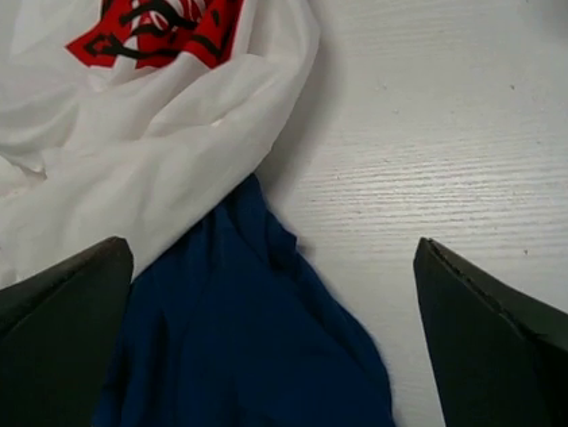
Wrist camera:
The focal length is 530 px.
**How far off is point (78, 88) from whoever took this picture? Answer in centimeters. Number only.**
40.7

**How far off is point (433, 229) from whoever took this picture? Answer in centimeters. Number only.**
36.1

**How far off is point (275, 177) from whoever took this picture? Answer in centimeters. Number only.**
41.4

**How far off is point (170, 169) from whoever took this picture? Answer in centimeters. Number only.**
36.9

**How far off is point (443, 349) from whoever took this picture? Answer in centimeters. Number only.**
12.4

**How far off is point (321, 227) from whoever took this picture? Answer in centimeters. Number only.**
39.3

